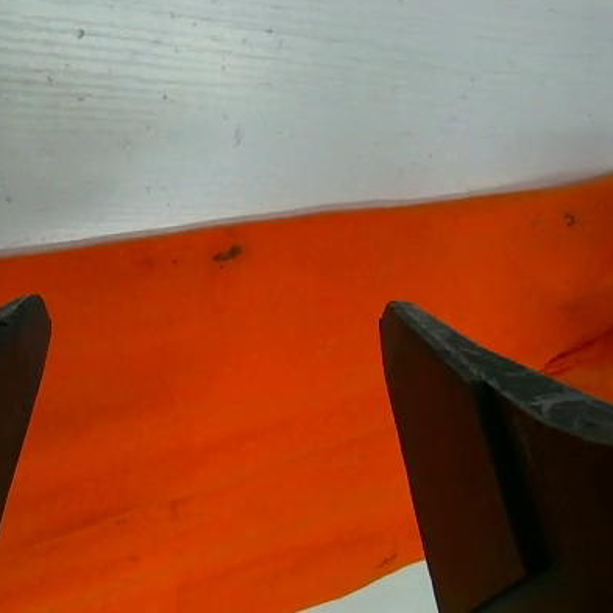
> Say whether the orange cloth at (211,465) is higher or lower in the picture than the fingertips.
lower
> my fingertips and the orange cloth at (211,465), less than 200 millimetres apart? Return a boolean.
true
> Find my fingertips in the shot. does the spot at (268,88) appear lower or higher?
higher
